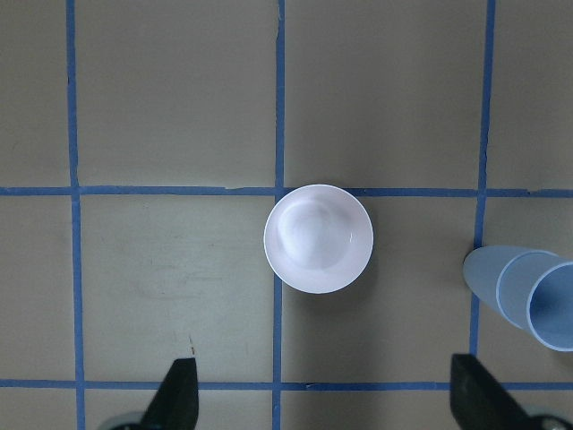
The distance from the camera to point (x=4, y=342) is 50.2cm.
Measured from the camera, point (x=362, y=304) is 50.2cm away.
Of point (x=550, y=344) and point (x=180, y=228), the camera is farther from point (x=180, y=228).
